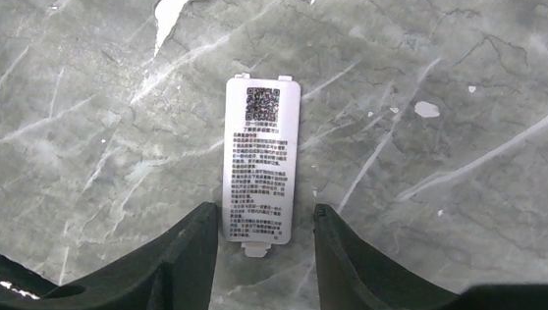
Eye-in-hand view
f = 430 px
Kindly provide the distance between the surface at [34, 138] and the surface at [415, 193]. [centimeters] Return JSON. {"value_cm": 13}
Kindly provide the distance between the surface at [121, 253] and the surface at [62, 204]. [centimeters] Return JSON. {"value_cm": 3}
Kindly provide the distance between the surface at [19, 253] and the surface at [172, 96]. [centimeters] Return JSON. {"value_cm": 9}
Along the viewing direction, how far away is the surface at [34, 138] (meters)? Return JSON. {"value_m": 0.15}
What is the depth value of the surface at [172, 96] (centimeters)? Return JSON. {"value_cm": 14}
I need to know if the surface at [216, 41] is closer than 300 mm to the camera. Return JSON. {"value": true}
